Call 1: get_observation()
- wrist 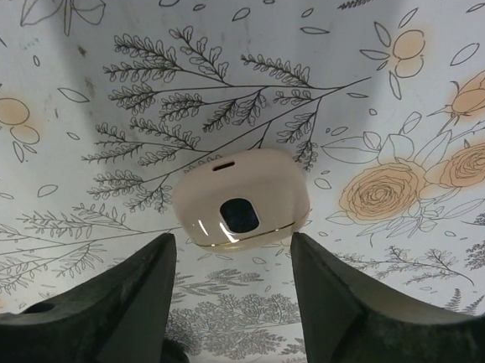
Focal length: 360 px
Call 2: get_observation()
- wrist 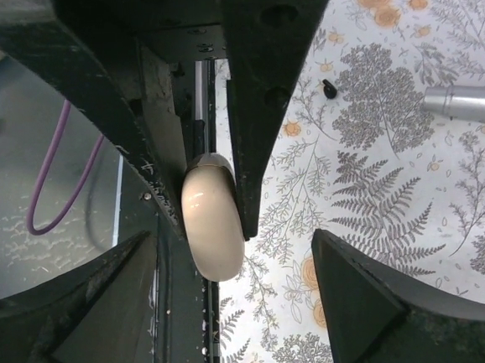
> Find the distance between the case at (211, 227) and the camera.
~143 millimeters
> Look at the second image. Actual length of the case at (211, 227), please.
~54 millimeters
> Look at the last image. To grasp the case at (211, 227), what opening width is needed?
~22 millimeters
